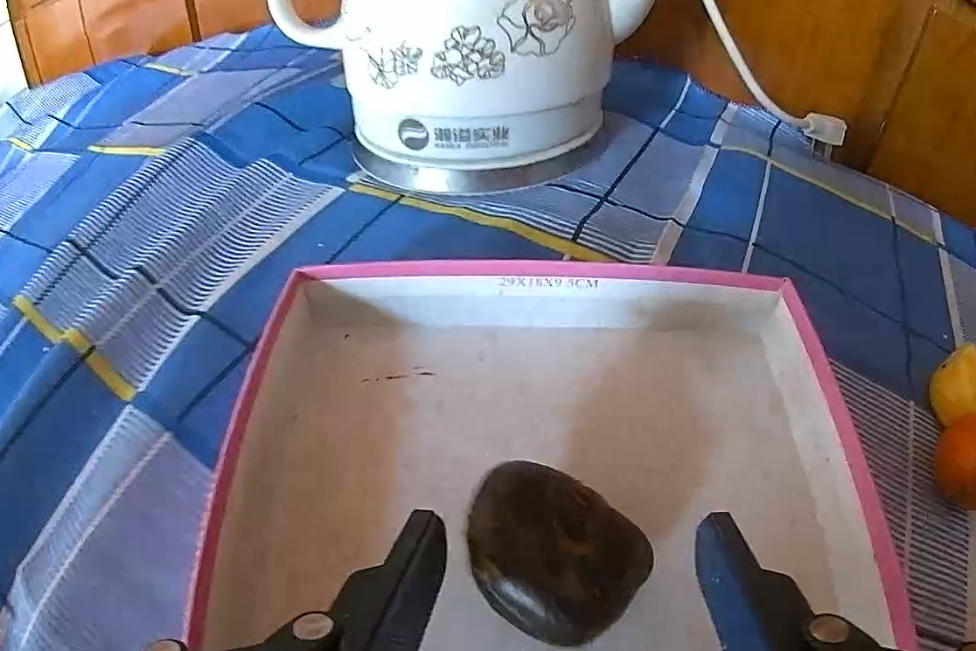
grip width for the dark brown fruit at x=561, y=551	4.6 centimeters.
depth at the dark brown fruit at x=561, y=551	11.7 centimeters.
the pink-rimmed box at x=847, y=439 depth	15.4 centimeters.
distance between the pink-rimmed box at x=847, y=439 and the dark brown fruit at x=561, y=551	9.9 centimeters.
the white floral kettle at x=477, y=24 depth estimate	19.3 centimeters.
